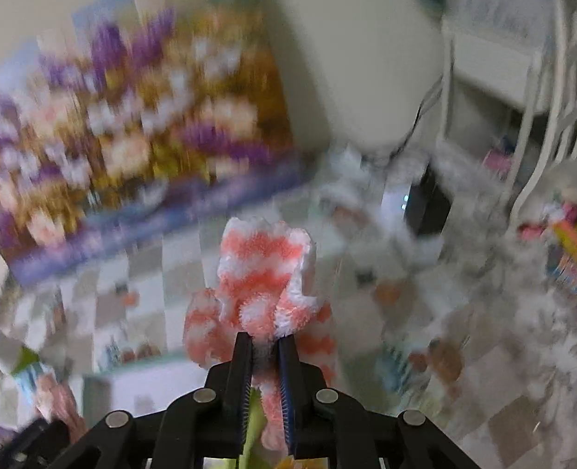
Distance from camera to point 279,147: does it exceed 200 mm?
yes
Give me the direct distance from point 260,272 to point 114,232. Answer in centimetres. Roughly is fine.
39 cm
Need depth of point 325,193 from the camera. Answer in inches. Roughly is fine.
17 in
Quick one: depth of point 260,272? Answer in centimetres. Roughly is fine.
13 cm
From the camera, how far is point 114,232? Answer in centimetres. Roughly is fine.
40 cm
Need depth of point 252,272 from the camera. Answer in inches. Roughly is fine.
5 in
